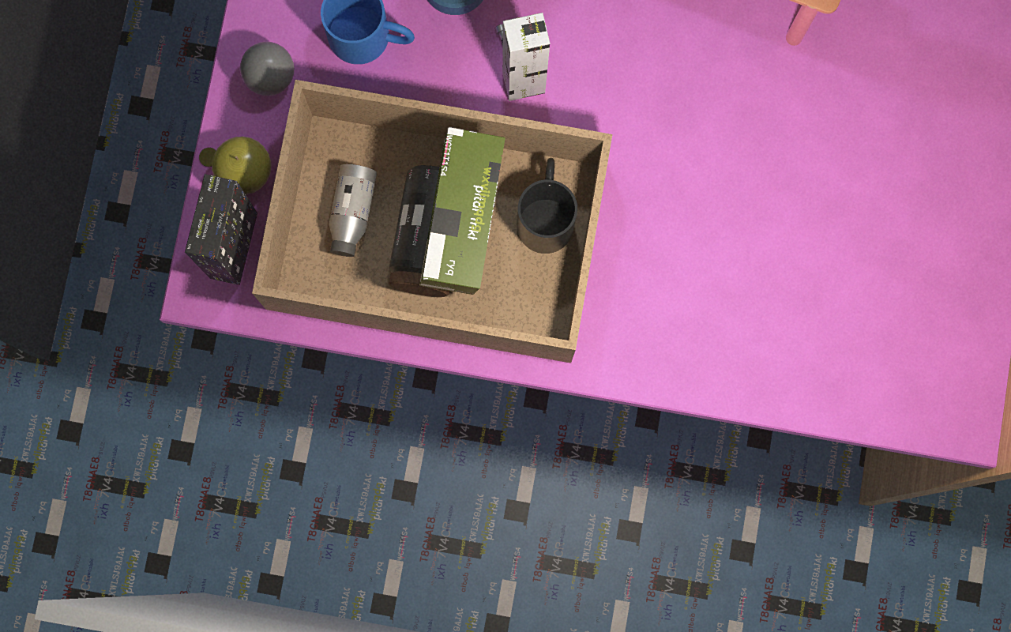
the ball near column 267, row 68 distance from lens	2.05 m
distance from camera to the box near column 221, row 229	1.91 m
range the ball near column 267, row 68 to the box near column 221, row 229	0.25 m
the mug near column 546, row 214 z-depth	2.08 m
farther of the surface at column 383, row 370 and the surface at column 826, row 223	The surface at column 383, row 370
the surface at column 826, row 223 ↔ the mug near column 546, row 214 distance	0.35 m
